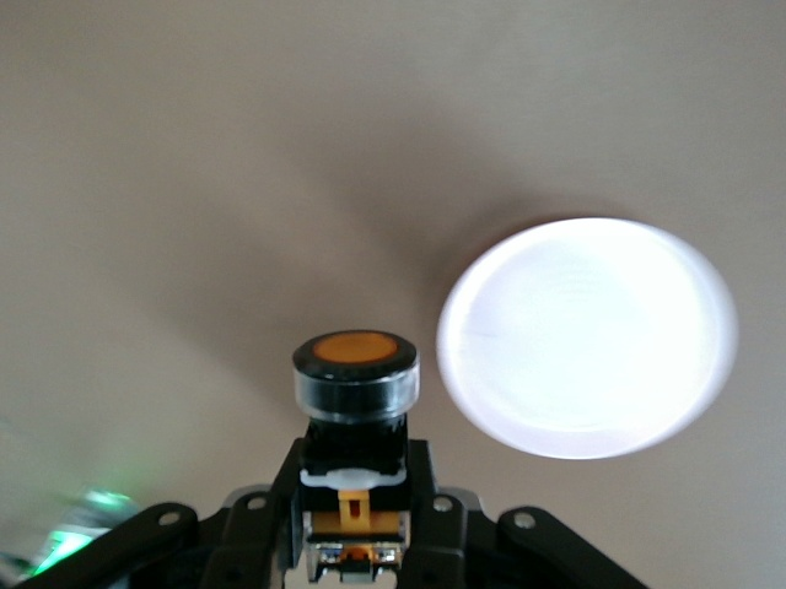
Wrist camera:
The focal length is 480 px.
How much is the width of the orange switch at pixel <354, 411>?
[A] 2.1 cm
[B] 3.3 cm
B
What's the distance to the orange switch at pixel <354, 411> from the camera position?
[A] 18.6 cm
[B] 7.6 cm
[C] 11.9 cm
C
